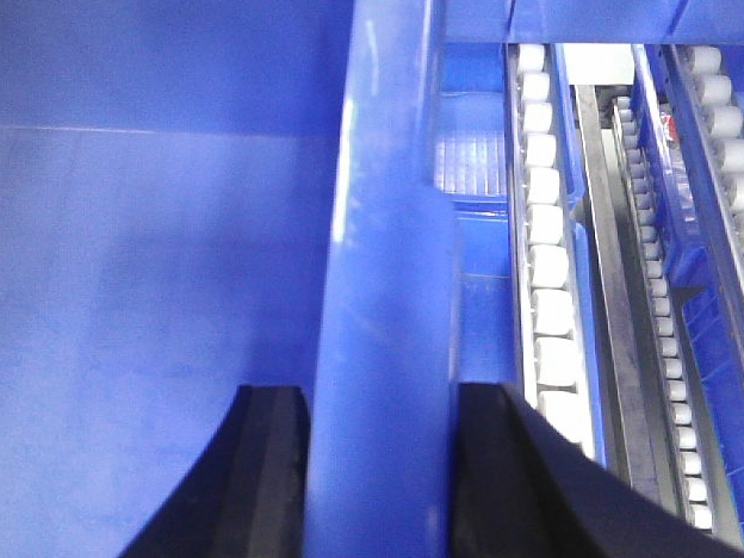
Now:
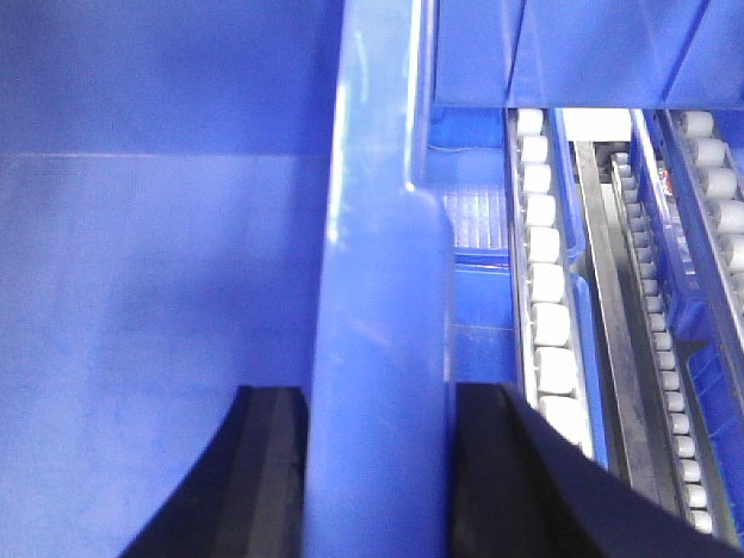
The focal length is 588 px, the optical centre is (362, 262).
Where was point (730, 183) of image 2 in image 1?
[735, 120]
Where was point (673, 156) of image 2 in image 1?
[677, 94]
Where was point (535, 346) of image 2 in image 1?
[532, 288]
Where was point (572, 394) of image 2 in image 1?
[569, 335]
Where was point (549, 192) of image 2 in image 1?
[549, 131]
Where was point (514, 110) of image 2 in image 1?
[515, 45]
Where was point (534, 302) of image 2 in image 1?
[532, 244]
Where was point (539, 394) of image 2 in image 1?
[535, 335]
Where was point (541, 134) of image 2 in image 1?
[543, 70]
